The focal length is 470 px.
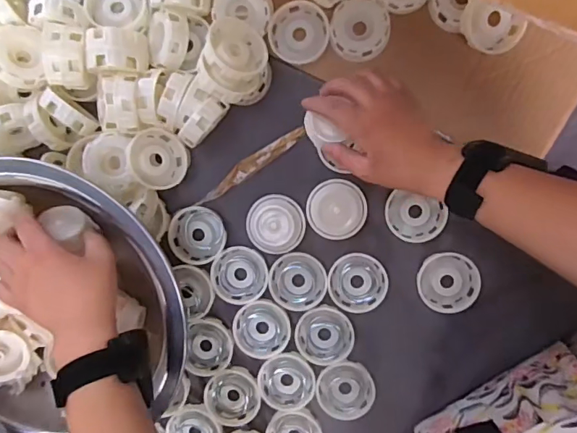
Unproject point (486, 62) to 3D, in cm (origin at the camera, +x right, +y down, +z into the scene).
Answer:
(19.3, -15.0, 45.7)

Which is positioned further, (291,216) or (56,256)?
(291,216)

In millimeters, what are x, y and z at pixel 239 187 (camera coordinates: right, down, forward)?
(-54, -31, 512)

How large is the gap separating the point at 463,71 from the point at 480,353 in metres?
0.30

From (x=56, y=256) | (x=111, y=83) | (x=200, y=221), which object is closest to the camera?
(x=56, y=256)

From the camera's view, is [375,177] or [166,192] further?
[166,192]

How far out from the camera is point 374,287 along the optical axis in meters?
0.50

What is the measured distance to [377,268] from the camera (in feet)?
1.63

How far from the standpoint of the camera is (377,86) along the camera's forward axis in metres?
0.40

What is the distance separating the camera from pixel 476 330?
0.50 meters

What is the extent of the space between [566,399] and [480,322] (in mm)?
138

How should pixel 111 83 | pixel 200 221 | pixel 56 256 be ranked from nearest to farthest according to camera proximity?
pixel 56 256, pixel 111 83, pixel 200 221

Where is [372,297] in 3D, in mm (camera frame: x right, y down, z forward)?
(90, 87, 502)

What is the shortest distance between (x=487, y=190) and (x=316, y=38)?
24.2cm

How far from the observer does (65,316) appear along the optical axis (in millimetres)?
358

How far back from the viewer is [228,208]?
20.12 inches

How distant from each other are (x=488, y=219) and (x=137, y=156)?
33.2cm

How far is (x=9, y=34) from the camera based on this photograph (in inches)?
18.59

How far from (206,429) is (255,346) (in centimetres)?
10.9

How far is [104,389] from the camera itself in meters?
0.33

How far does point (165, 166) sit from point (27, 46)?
18.8cm

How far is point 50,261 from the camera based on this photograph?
14.46 inches

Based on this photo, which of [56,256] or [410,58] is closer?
[56,256]
